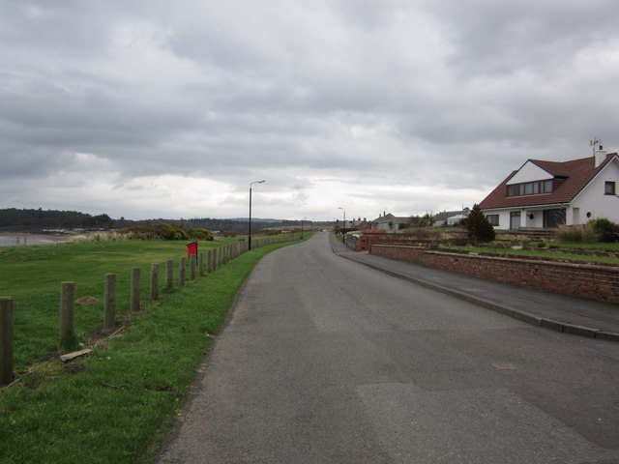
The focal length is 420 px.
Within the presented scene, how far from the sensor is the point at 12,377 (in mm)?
4719

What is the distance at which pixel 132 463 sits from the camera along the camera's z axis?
3230 millimetres

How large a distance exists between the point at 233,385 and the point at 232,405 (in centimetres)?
63

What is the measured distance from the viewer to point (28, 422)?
3.69 metres

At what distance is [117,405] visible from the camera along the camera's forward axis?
4.17 metres

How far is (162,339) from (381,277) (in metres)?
11.1

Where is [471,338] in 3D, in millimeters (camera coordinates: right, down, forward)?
(2684, 1771, 6996)

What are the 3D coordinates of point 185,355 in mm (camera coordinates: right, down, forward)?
(-1797, 1783, 6105)

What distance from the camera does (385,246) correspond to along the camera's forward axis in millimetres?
28797

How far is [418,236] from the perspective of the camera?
30.2m

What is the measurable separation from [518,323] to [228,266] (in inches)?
627

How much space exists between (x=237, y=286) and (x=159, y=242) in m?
33.7

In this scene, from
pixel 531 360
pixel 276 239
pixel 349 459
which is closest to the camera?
pixel 349 459

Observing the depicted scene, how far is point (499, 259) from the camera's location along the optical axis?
13422 mm

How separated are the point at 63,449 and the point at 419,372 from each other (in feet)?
12.7

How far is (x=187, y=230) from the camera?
203 feet

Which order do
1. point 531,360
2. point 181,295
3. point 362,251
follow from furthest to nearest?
point 362,251
point 181,295
point 531,360

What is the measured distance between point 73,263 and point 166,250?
12.7 m

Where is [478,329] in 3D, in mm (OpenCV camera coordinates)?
(3081, 1774, 7707)

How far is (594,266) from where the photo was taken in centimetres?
998

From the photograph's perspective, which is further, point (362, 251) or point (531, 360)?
point (362, 251)

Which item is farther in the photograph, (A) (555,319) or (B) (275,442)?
(A) (555,319)
